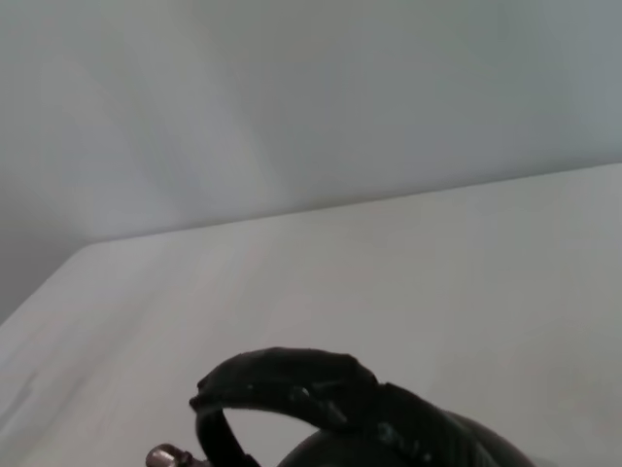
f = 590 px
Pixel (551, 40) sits 41.1 cm from the camera.
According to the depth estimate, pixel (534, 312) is 36.2 cm from the camera.
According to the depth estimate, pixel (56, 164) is 74.6 cm from the camera.
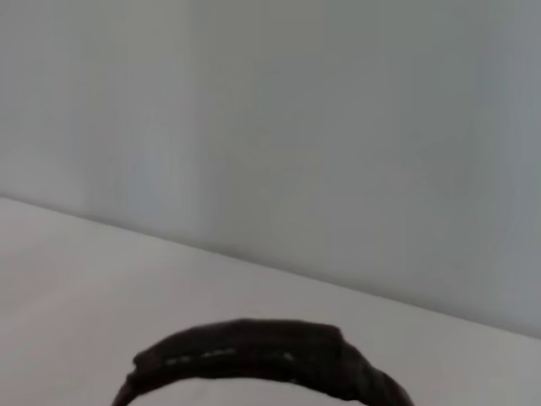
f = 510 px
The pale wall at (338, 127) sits 43.7 cm from the camera.
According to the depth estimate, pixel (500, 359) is 38.6 cm from the camera.
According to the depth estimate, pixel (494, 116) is 37.4 cm from the camera.
